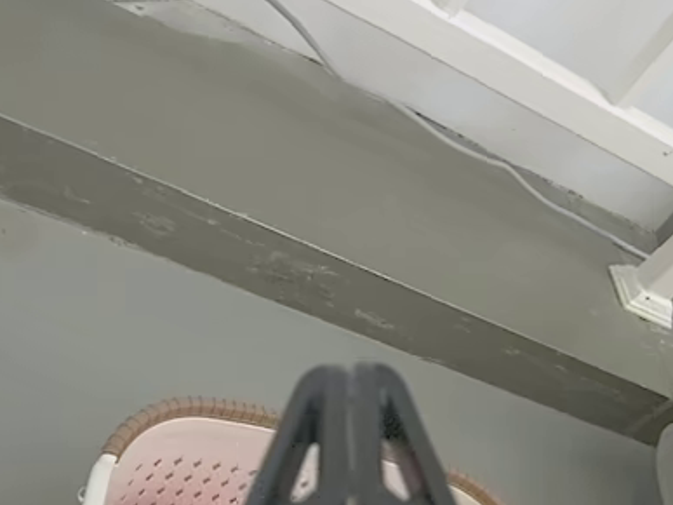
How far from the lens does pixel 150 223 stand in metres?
0.726

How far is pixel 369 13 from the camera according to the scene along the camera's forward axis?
2.479 feet

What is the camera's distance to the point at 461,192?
96.1cm

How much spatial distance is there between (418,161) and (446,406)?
298 mm

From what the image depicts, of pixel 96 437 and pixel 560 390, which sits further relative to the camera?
pixel 560 390

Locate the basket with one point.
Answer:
[146, 469]

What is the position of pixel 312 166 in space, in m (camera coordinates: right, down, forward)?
(-0.024, -0.083, 0.842)

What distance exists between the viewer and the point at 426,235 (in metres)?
0.856

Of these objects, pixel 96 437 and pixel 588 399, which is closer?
pixel 96 437

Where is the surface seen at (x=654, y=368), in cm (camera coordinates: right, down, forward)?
(33.8, 12.3, 90.4)

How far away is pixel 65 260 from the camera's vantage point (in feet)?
2.270

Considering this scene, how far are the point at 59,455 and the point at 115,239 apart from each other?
0.225 m

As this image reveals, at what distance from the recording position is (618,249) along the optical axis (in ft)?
3.508

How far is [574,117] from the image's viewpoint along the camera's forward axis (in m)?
0.819

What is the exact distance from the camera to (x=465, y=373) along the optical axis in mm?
843

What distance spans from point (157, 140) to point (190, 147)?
1.22 inches

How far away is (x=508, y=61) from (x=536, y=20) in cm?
29.0
